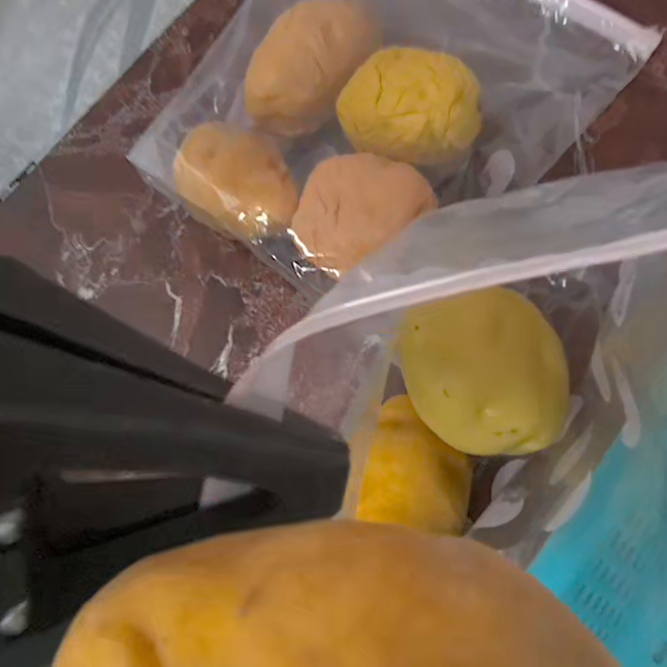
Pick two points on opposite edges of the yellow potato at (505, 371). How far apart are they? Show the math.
Physical size ≈ 6.4 cm
Edge pixels: (409, 395), (564, 357)
Size in pixels = sqrt((564 - 409)^2 + (395 - 357)^2) = 160 px
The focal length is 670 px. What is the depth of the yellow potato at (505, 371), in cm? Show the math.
Depth = focal length * physical size / size in pixels = 670 * 6.4 / 160 = 26.8 cm
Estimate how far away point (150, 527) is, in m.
0.139
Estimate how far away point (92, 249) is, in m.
0.484
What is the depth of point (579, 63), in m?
0.371
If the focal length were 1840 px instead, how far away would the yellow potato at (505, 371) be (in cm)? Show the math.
Depth = focal length * physical size / size in pixels = 1840 * 6.4 / 160 = 73.6 cm
